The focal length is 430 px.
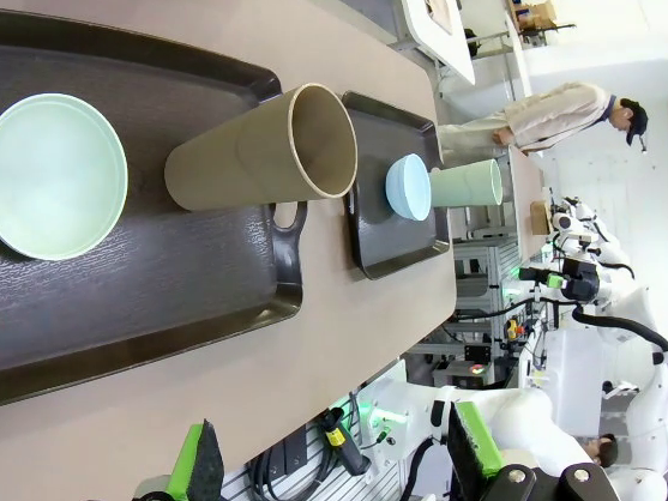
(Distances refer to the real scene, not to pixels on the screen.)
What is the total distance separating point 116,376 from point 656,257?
19.784 ft

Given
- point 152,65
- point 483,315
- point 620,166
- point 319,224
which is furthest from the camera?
point 620,166

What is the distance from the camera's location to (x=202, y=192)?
35.9 centimetres

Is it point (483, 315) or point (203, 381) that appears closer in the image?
point (203, 381)

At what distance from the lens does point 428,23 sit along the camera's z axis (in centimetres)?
118.8

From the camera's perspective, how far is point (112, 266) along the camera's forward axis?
1.085 feet

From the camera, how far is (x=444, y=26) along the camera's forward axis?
1.337 m

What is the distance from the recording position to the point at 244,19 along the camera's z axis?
509 mm

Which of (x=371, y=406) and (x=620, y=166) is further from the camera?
(x=620, y=166)

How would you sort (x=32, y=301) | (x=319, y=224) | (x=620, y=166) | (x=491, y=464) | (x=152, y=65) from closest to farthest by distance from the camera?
(x=491, y=464), (x=32, y=301), (x=152, y=65), (x=319, y=224), (x=620, y=166)

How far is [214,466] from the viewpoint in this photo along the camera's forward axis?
0.389 ft

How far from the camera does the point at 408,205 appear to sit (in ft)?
2.323

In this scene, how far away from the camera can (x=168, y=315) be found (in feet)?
1.251

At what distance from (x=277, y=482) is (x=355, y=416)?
0.877ft

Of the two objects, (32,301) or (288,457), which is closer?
(32,301)

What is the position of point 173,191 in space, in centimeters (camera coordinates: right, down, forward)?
(-14.9, -5.6, 38.5)

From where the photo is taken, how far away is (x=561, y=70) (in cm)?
388.4

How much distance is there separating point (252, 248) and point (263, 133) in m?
0.210

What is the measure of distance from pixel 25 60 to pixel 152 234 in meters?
0.195

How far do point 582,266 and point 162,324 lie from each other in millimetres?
798

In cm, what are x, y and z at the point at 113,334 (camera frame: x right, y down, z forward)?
(-18.4, 7.0, 32.6)

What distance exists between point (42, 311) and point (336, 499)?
0.809 metres

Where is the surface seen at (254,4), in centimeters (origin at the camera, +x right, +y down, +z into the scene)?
(-10.5, -34.1, 52.8)
